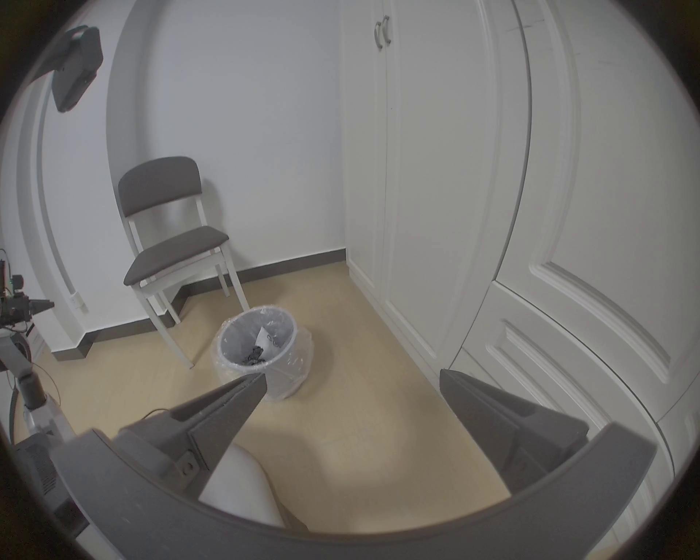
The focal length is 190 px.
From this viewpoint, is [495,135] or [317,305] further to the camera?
[317,305]

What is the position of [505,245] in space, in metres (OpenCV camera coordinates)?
(0.259, -0.059, 0.256)

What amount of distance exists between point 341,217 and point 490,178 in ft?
3.25

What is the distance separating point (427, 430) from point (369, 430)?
0.17 m

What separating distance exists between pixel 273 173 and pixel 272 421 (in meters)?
1.11

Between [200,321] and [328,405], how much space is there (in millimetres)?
805

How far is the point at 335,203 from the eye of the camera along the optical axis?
110.5 centimetres

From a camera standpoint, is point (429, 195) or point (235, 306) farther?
point (235, 306)

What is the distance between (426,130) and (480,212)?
229 mm

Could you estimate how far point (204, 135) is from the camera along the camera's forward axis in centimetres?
64.3

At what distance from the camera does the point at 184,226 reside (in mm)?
819

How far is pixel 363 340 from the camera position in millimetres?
749

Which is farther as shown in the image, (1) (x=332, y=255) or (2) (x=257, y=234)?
(1) (x=332, y=255)

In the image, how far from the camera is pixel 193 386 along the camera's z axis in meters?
0.53

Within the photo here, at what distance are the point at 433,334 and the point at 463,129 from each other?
49.2 cm

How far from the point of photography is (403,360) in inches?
25.91

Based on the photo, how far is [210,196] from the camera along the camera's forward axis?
2.669ft

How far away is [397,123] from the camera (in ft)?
1.32

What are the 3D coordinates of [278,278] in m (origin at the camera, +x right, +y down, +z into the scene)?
(-0.455, -0.018, 1.161)

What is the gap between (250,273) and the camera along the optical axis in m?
1.11

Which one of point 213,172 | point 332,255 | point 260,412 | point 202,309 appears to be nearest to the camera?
point 260,412

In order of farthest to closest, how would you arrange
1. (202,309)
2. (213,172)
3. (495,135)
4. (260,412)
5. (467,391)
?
(202,309) > (213,172) > (260,412) > (495,135) > (467,391)

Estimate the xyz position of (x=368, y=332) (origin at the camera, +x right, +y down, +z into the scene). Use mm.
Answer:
(80, 217, 786)
